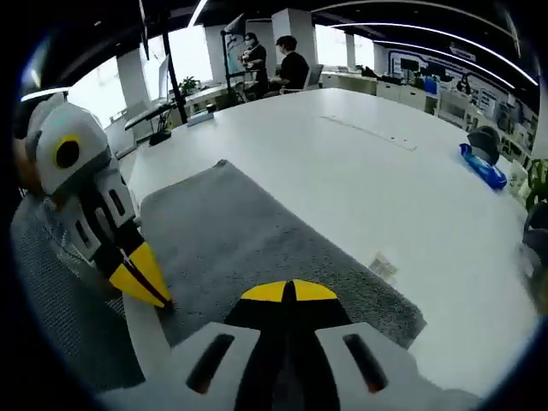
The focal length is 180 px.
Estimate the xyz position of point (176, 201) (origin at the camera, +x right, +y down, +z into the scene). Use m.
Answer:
(-0.160, 0.003, 0.236)

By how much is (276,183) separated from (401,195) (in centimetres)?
18.5

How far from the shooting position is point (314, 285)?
0.101 m

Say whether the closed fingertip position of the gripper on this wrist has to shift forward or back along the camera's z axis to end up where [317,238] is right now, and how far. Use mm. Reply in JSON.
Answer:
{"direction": "forward", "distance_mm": 46}

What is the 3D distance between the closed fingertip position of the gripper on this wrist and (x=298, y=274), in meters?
0.018

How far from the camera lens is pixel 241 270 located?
0.501ft

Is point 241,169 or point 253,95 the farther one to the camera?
point 253,95

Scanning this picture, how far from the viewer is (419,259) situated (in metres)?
0.146

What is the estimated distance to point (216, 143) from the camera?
1.363 feet

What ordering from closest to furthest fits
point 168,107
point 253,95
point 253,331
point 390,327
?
1. point 253,331
2. point 390,327
3. point 168,107
4. point 253,95

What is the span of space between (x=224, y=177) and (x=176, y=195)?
84 mm

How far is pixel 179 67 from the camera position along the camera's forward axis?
277.7 centimetres

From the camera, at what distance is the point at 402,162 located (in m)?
0.285

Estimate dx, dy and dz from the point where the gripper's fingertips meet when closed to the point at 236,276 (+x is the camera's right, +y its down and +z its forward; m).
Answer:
(-0.054, 0.014, 0.020)

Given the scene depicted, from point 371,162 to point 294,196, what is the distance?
160 mm

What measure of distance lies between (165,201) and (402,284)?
0.327 meters

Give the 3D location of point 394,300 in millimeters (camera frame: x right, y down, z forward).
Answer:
(91, 83, 111)

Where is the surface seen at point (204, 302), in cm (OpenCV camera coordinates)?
(-7.0, 9.0, 12.9)

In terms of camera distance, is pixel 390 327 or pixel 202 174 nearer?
pixel 390 327

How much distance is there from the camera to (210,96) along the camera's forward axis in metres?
1.815

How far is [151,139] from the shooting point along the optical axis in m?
0.516

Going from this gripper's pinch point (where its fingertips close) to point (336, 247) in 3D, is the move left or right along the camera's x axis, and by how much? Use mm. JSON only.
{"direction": "right", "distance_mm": 38}

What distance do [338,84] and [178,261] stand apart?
3416 mm

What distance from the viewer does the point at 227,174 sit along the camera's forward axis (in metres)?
0.277

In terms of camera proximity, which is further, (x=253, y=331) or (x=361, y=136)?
(x=361, y=136)

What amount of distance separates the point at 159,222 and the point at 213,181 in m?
0.104

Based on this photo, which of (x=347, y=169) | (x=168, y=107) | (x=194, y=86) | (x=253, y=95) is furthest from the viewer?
(x=194, y=86)
